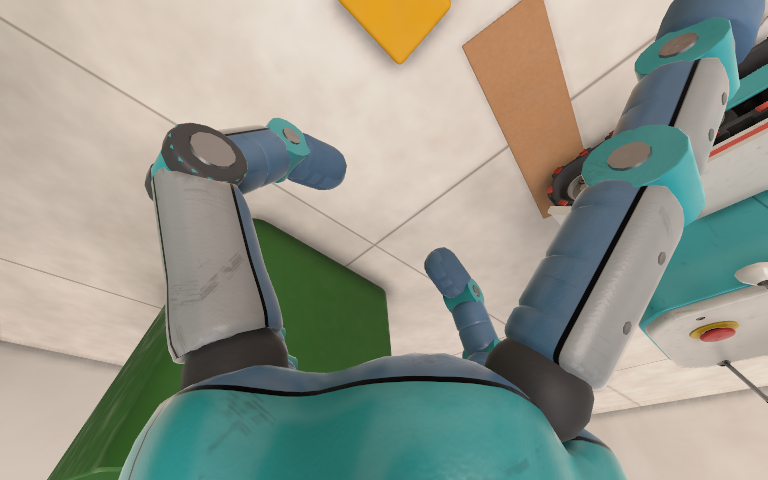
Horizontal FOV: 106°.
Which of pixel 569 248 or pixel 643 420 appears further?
pixel 643 420

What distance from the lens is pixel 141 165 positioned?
467 millimetres

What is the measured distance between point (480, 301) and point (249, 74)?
0.402m

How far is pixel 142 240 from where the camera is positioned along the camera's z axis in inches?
23.56

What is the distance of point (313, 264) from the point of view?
1.918 ft

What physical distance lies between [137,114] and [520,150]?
559 mm

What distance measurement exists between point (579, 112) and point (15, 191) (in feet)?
3.049

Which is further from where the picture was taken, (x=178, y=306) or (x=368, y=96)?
(x=368, y=96)

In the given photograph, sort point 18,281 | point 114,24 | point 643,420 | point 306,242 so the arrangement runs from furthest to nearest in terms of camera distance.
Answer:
1. point 643,420
2. point 18,281
3. point 306,242
4. point 114,24

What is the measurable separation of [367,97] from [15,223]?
2.413ft

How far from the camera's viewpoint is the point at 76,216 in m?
0.550

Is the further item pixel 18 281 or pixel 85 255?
pixel 18 281

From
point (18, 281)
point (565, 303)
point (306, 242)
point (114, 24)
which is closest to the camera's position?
point (565, 303)

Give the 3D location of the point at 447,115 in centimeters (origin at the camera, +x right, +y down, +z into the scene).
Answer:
(8.9, -17.5, 40.7)

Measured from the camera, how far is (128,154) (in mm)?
453

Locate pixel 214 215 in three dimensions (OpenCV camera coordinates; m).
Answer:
(-0.030, -0.004, 0.052)

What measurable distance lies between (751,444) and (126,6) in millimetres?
2378

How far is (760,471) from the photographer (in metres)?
1.201

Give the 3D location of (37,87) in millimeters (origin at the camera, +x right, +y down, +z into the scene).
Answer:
(-457, -201, 381)

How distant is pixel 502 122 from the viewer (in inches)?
16.18

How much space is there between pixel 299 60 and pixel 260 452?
0.418m

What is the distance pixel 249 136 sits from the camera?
0.230ft

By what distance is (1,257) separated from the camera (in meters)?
0.640
